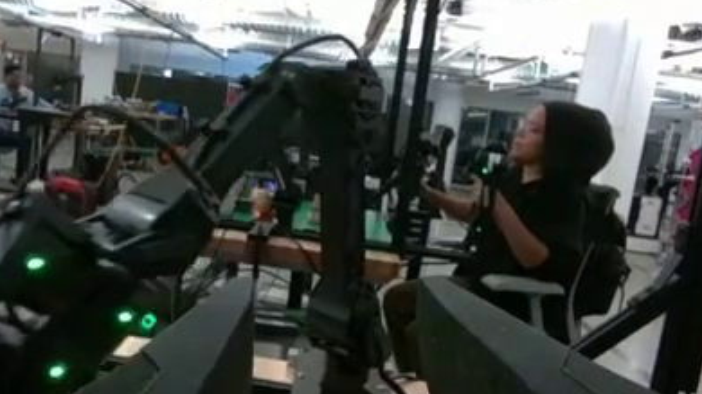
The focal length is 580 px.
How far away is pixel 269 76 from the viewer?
1.759 feet

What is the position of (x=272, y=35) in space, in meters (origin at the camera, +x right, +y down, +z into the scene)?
(-0.798, -1.623, 5.809)

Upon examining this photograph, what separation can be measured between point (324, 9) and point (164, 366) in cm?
600.1

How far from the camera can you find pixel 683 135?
5455mm

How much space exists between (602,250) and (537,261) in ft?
0.860

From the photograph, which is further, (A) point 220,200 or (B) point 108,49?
(B) point 108,49

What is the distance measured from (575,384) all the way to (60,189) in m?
5.783

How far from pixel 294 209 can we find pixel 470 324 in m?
1.921

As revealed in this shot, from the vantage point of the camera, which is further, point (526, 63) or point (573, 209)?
point (526, 63)

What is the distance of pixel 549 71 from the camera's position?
5.530 metres

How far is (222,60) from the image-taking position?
5932 mm

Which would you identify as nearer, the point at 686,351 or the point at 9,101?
the point at 686,351

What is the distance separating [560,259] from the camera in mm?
1857

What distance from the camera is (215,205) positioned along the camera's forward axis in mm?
476

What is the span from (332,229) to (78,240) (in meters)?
0.297

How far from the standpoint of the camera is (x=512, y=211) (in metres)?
1.887

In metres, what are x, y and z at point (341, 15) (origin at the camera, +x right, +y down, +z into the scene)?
(-0.115, -1.800, 5.809)

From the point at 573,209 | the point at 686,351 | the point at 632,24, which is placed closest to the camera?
the point at 686,351

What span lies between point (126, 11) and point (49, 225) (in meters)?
6.002

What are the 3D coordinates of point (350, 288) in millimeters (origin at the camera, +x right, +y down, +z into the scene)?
(-3, 102, 651)

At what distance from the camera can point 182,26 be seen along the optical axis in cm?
573.9

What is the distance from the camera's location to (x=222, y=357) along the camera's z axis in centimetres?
7.1

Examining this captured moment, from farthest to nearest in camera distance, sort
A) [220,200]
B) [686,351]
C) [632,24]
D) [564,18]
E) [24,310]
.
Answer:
[564,18] > [632,24] > [686,351] > [220,200] > [24,310]
